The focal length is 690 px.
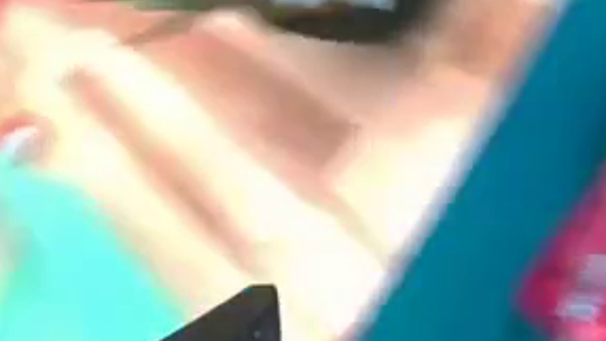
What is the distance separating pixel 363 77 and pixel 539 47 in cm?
13.1

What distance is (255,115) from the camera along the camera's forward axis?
350mm

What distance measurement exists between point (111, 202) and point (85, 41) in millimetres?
117

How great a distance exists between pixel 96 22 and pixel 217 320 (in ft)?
1.326

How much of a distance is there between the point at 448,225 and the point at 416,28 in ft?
0.418

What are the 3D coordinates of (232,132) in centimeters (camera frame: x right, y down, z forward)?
(-3.4, -1.9, 35.9)

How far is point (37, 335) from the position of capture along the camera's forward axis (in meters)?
0.425

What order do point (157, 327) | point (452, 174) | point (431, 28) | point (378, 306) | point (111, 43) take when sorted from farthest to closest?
point (111, 43)
point (157, 327)
point (431, 28)
point (452, 174)
point (378, 306)

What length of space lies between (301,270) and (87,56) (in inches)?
9.06

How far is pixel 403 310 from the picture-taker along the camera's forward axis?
7.93 inches

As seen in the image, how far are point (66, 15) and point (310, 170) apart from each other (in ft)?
0.818

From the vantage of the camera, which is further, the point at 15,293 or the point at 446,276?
the point at 15,293

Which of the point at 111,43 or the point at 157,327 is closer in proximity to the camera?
the point at 157,327

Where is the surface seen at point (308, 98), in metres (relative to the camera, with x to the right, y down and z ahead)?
(0.004, -0.034, 0.331)

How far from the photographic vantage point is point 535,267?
0.759 feet

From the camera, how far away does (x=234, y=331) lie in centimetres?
8.7

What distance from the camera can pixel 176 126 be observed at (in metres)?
0.387

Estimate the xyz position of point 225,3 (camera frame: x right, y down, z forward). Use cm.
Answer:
(-2.6, -6.0, 25.4)

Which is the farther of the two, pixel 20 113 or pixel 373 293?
pixel 20 113

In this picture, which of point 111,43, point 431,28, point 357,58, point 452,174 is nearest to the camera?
point 452,174

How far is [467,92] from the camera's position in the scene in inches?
10.84

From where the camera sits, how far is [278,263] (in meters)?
0.320

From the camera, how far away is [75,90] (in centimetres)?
45.9
